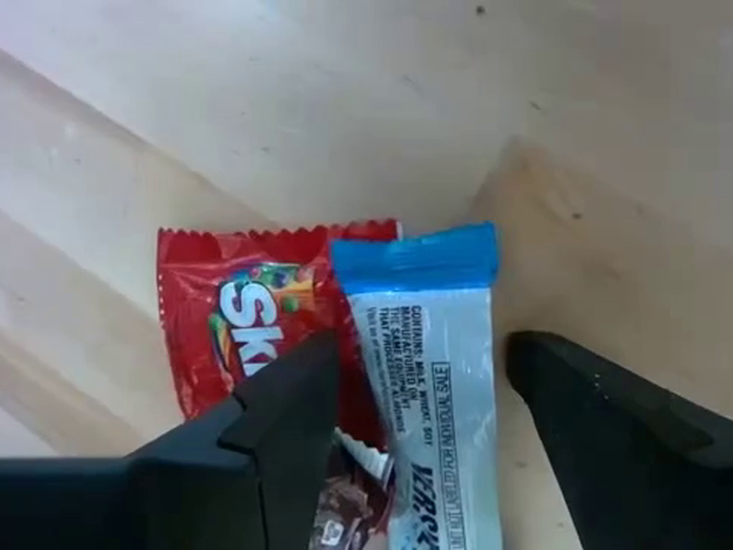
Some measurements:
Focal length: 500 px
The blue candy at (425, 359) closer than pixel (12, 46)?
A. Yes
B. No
A. Yes
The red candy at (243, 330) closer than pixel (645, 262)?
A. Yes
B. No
B. No
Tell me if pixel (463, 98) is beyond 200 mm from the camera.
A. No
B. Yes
A. No
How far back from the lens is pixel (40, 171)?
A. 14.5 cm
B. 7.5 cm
A. 14.5 cm
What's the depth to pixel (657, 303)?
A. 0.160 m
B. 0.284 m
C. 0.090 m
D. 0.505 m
C. 0.090 m
